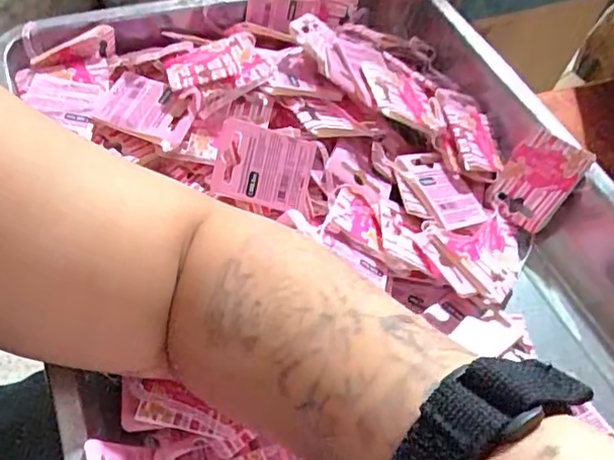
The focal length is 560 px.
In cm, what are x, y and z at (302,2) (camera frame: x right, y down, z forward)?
(-0.4, -17.6, 44.1)

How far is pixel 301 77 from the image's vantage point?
1.225 feet

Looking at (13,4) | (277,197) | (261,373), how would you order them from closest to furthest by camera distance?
(261,373) < (277,197) < (13,4)

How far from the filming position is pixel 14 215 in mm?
194

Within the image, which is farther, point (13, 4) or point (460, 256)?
point (13, 4)

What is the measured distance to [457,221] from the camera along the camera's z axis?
1.179 feet

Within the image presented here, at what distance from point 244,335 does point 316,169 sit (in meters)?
0.16

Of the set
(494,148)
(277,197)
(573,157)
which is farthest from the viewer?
(494,148)

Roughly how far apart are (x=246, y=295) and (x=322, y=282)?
30 millimetres

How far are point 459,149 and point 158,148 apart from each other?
0.639 feet

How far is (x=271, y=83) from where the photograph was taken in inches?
13.82

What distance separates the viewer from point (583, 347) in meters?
0.35

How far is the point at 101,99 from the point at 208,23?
115mm

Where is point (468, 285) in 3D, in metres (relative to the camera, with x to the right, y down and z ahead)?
(0.093, 0.032, 0.336)

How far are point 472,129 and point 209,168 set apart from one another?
0.18 metres

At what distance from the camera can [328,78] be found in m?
0.37

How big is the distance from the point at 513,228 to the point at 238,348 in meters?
0.25

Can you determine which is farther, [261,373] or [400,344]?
[261,373]

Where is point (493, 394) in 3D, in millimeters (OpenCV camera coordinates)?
(51, 45, 160)

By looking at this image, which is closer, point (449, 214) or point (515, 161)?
point (449, 214)

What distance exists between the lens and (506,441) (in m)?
0.15

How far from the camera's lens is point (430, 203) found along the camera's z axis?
0.36 m
